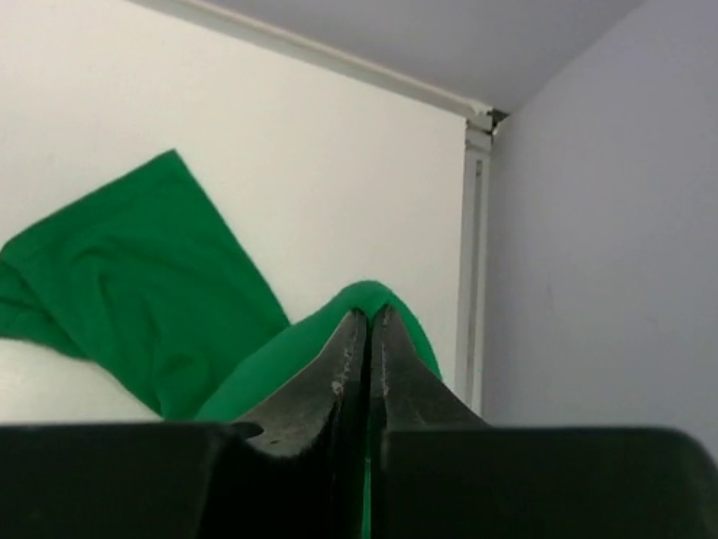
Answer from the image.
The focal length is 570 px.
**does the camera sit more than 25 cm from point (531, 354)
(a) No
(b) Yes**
b

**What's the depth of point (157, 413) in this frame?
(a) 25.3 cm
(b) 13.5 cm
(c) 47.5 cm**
c

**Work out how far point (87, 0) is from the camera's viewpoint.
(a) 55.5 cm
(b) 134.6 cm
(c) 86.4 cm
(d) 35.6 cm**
a

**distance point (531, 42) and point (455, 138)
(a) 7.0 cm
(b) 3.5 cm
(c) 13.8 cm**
c

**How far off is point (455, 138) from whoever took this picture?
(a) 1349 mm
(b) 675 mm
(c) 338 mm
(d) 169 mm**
b

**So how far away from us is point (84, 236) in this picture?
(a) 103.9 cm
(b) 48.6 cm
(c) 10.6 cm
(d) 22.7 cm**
b

